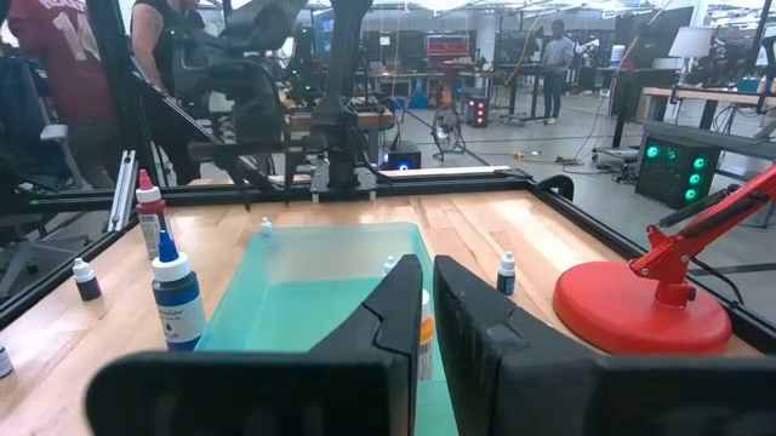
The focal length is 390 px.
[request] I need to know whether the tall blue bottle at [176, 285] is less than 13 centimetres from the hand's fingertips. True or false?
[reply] false
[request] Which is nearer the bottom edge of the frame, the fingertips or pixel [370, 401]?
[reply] pixel [370, 401]
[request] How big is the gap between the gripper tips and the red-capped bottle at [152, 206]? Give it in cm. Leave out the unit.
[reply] 35.6
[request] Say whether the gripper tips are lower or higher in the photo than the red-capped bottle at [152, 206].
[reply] lower
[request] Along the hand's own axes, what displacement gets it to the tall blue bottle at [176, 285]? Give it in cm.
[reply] 16.3 to the left, 8.7 down, 14.9 forward
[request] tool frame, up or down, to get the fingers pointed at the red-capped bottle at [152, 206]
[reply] down
